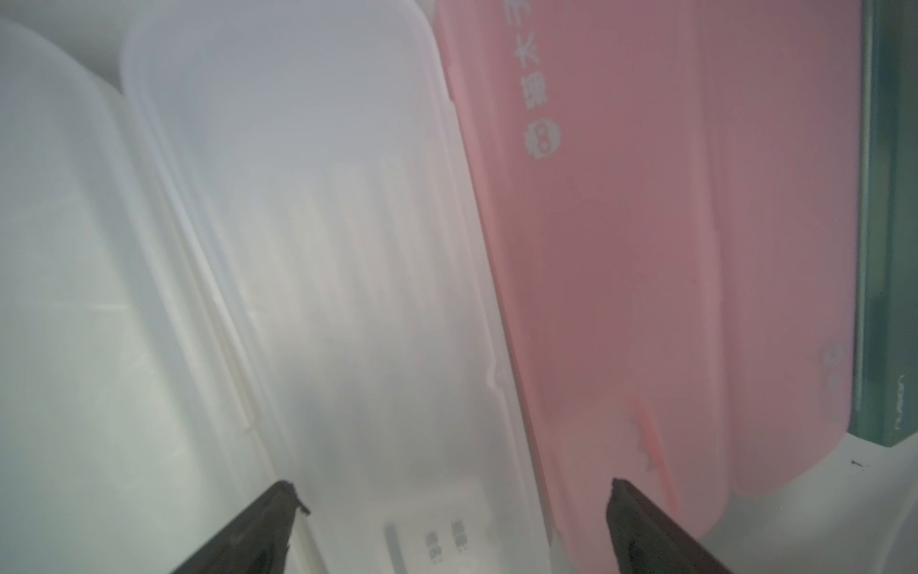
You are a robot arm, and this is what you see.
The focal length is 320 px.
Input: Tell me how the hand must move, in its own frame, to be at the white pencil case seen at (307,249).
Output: 4 centimetres left / 6 centimetres up / 3 centimetres forward.
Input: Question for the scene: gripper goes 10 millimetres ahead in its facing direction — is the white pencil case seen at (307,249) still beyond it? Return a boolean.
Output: True
